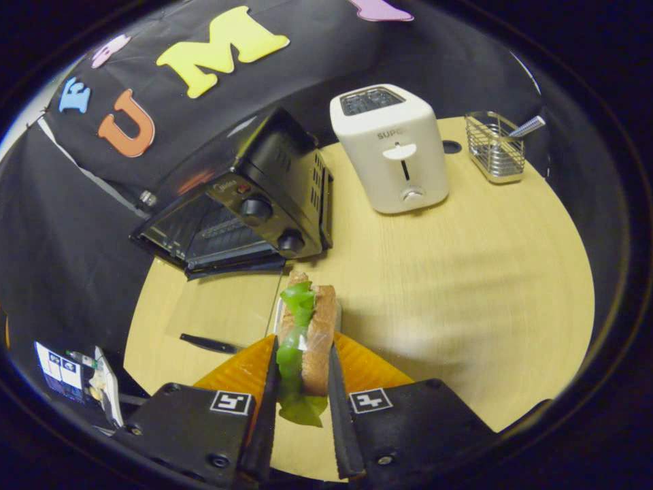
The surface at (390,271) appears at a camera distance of 27.1 centimetres.
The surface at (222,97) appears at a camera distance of 42.5 centimetres.
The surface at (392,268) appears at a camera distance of 27.3 centimetres.
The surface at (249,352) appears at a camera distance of 10.4 centimetres.
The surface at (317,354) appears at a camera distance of 10.7 centimetres.
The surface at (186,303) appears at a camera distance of 41.7 centimetres.
